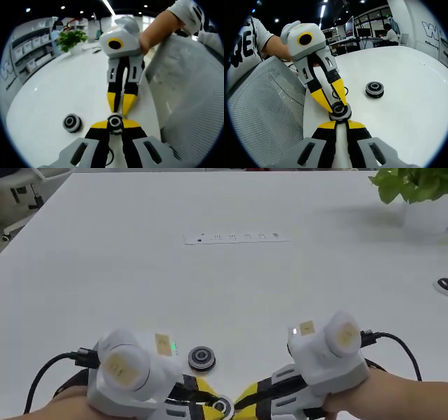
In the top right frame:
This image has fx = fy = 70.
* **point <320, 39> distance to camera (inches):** 4.6
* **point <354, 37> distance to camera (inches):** 23.3
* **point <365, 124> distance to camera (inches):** 4.3
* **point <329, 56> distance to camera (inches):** 5.6
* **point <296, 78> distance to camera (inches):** 10.2
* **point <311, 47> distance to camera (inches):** 4.8
